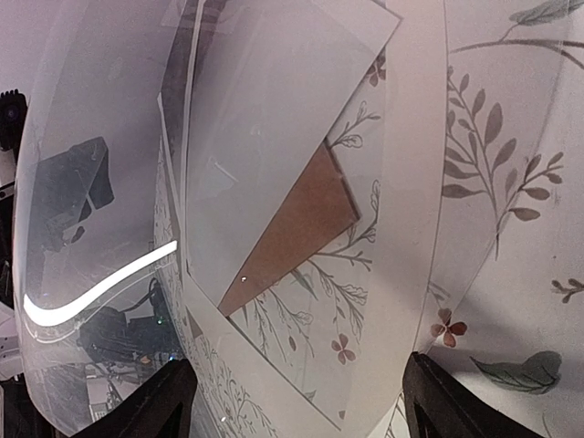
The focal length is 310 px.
Is the point at (224, 339) at a shallower depth than the point at (69, 64)? Return a boolean. True
between the point at (162, 32) and the point at (327, 222) which is further from camera The point at (162, 32) lies farther out.
In this picture, how far from the camera is the point at (382, 38)? In inches, please. About 3.9 inches.
Is the distance from the camera to the point at (288, 213) greater than the distance to the point at (457, 56)? Return a boolean. True
Please compute the straight-line distance between the point at (288, 213) and the point at (327, 222). In inches, please. About 1.2 inches, straight-line.
